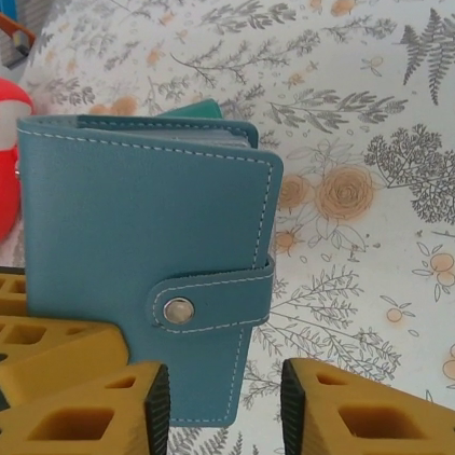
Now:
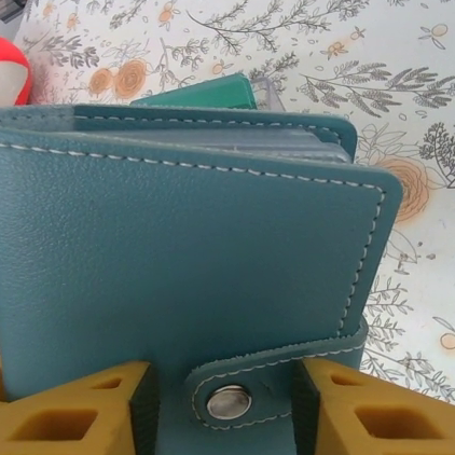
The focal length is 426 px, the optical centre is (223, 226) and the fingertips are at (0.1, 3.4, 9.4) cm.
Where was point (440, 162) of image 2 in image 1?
[381, 167]
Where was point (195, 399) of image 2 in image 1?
[155, 307]
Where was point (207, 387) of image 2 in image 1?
[163, 298]
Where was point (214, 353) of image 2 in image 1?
[168, 273]
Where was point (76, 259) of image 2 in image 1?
[80, 206]
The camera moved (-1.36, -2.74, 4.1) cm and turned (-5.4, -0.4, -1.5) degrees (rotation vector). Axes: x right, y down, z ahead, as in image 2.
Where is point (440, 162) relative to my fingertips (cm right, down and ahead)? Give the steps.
In image 1: (381, 167)
Lens distortion: small
Without the rotation = (381, 167) rotated by (5.4, 0.4, 1.5) degrees = (389, 130)
Shift in x = 389 − 440 = -51 px
Pixels from centre = 389 − 223 = 166 px
Depth = (focal length × move right − pixels from centre × move ahead) ÷ shift = (426 × (-1.36) − 166 × 4.1) ÷ (-51) = (-579.36 − 680.6) ÷ (-51) = -1259.96 ÷ (-51) = 24.7 cm
Right of the camera = (x − centre x) × depth ÷ focal length = (440 − 223) × 24.7 ÷ 426 = 12.6 cm
Down from the camera = (y − centre y) × depth ÷ focal length = (162 − 226) × 24.7 ÷ 426 = -3.7 cm
From the fingertips = (right, down, depth) − fingertips = (12.6, -3.7, 24.7) − (0.1, 3.4, 9.4) = (12.5, -7.1, 15.3) cm
If I closed now, would that point be between the fingertips? no
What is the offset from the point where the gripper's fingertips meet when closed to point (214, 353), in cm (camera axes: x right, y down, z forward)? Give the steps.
In image 1: (168, 273)
Lens distortion: small
Without the rotation = (168, 273) rotated by (5.4, 0.4, 1.5) degrees = (171, 231)
Shift in y = 231 − 353 = -122 px
Pixels from centre = 231 − 226 = 5 px
Depth = (focal length × move down − pixels from centre × move ahead) ÷ shift = (426 × (-2.74) − 5 × 4.1) ÷ (-122) = (-1167.24 − 20.5) ÷ (-122) = -1187.74 ÷ (-122) = 9.7 cm
Right of the camera = (x − centre x) × depth ÷ focal length = (214 − 223) × 9.7 ÷ 426 = -0.2 cm
Down from the camera = (y − centre y) × depth ÷ focal length = (353 − 226) × 9.7 ÷ 426 = 2.9 cm
From the fingertips = (right, down, depth) − fingertips = (-0.2, 2.9, 9.7) − (0.1, 3.4, 9.4) = (-0.3, -0.5, 0.3) cm
If I closed now, would that point be between the fingertips? maybe
